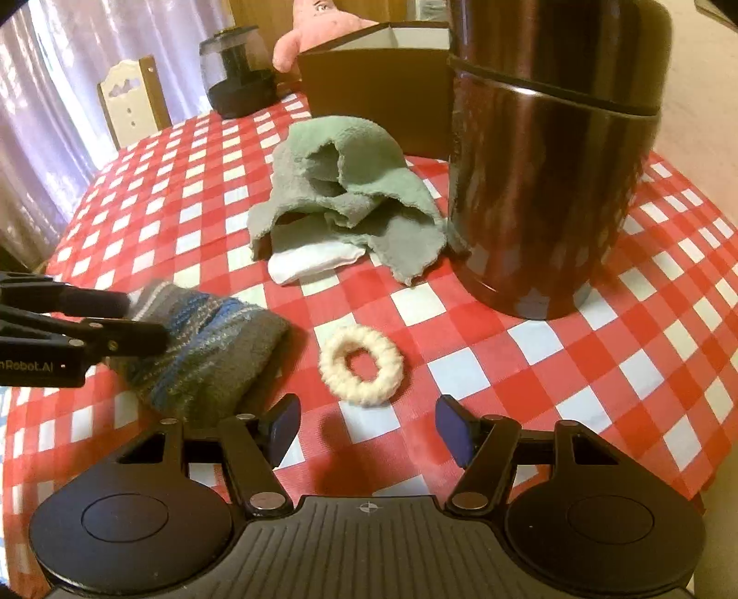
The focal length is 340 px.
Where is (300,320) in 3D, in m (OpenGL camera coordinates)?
(-0.044, -0.001, -0.227)

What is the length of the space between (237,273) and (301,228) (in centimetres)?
6.4

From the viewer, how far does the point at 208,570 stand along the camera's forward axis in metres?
0.038

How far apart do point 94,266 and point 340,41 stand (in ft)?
1.311

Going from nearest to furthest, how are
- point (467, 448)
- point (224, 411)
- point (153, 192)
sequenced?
point (467, 448) → point (224, 411) → point (153, 192)

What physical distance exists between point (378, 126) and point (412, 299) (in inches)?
5.59

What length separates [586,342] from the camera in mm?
186

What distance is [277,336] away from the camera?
205mm

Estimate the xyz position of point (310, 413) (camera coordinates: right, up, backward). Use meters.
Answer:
(-0.032, -0.053, -0.188)

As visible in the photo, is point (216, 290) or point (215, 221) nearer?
point (216, 290)

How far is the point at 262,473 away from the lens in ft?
0.217

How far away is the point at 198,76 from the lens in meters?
1.059

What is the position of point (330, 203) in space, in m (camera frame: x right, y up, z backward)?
(-0.025, 0.078, -0.223)

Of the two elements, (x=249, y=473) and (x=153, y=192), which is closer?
(x=249, y=473)

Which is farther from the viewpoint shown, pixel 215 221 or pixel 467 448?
pixel 215 221

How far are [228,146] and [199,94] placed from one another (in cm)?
114.1

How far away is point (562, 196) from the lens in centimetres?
12.8

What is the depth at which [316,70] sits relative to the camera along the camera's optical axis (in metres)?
0.280

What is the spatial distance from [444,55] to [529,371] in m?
0.254

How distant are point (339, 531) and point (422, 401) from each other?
13.9cm

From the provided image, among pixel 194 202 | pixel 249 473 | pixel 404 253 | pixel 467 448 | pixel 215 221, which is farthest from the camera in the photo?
pixel 194 202

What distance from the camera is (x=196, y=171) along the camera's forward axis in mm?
391

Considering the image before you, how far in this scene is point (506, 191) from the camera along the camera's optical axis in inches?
5.63
